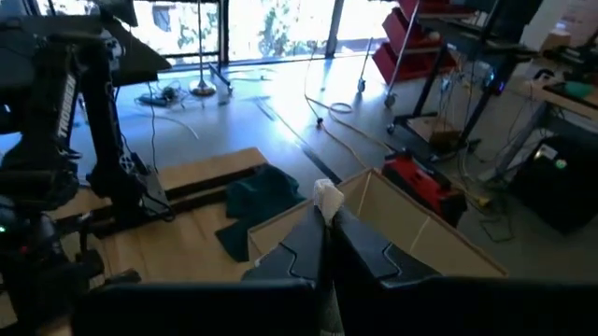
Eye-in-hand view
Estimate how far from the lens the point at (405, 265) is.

Around 2.5 inches.

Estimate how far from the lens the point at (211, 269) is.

Around 25.2 inches.

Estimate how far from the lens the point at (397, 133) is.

Around 114.2 inches.

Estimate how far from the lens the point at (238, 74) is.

Around 137.7 inches.

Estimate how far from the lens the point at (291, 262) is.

Around 2.5 inches.

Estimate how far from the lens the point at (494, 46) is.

Around 77.7 inches.

